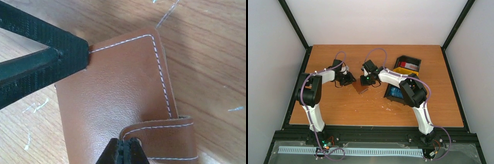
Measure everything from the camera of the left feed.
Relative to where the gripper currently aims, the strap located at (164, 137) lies two centimetres right and zero centimetres up.
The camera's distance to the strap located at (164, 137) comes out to ten centimetres.
